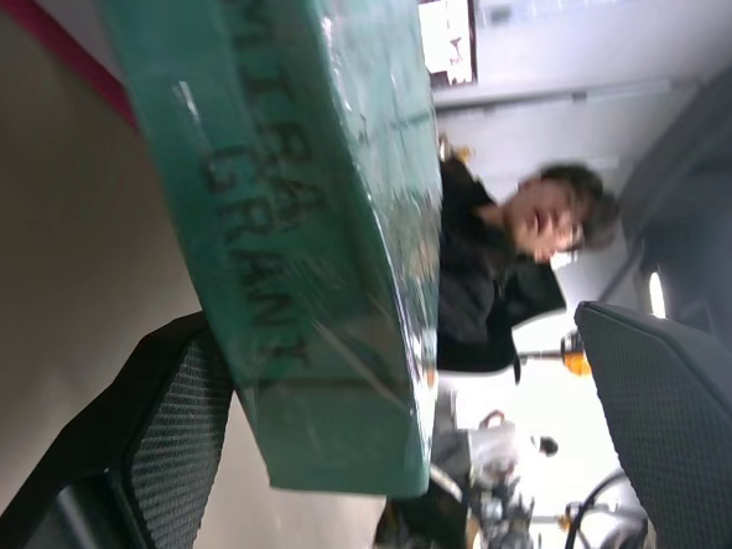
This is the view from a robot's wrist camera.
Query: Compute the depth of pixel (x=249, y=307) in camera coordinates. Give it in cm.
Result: 7.2
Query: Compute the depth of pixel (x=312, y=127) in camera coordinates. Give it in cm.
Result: 6.2
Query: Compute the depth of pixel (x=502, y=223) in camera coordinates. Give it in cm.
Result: 95.8
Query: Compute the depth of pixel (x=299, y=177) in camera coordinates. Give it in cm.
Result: 6.4
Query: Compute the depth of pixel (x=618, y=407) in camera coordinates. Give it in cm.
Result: 8.6
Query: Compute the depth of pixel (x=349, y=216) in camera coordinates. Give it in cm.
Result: 6.7
